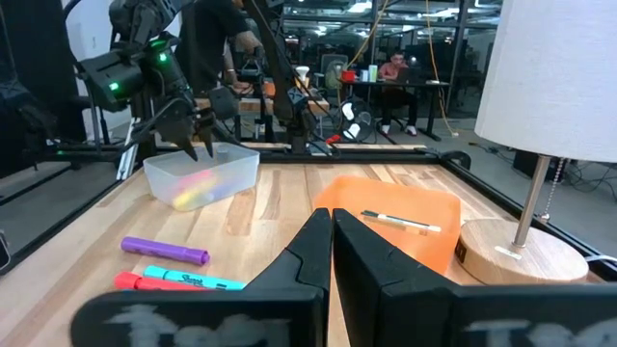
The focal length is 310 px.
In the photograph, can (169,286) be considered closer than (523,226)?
Yes

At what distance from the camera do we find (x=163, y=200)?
0.549m

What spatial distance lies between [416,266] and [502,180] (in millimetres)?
3487

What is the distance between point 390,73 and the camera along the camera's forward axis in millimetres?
3896

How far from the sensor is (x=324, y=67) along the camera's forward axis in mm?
4185

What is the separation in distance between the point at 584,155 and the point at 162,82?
0.529m

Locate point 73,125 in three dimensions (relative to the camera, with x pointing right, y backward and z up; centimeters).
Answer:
(-211.8, -281.7, 42.4)

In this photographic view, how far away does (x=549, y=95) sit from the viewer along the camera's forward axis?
11.43 inches

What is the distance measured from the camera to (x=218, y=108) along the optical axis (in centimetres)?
52.4

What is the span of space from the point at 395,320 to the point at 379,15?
14.943ft

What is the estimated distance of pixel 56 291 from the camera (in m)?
0.338

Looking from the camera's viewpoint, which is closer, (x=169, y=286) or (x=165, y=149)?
(x=169, y=286)

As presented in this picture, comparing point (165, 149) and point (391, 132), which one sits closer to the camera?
point (165, 149)

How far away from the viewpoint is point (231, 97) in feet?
1.764

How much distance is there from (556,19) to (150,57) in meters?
0.493

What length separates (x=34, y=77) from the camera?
7.918 ft

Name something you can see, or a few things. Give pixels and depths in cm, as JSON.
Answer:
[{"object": "person", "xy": [394, 70], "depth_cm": 386.0}]

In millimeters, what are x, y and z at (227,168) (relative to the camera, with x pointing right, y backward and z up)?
(-141, -550, 8)
